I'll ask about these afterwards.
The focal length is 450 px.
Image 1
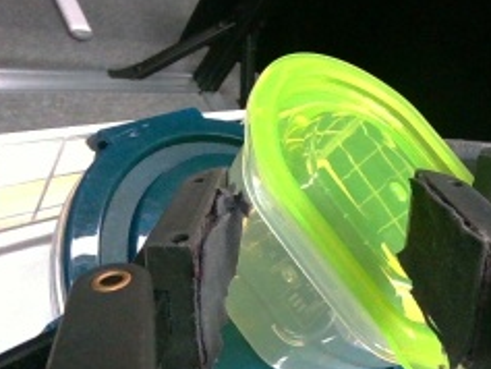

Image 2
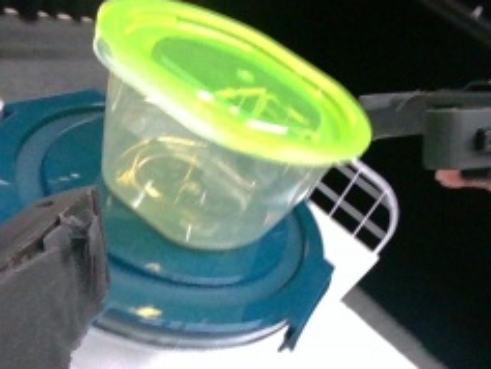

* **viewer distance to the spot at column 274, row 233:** 0.7 ft
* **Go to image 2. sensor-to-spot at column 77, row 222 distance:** 0.3 ft
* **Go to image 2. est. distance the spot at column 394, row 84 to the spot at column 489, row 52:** 0.8 ft
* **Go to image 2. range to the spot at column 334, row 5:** 4.0 ft
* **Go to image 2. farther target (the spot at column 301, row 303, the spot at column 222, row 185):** the spot at column 301, row 303
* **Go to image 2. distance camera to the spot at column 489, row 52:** 3.3 ft
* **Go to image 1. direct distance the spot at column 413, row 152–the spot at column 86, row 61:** 5.0 ft
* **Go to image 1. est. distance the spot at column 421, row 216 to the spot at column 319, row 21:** 4.4 ft
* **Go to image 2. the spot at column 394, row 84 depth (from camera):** 3.8 ft
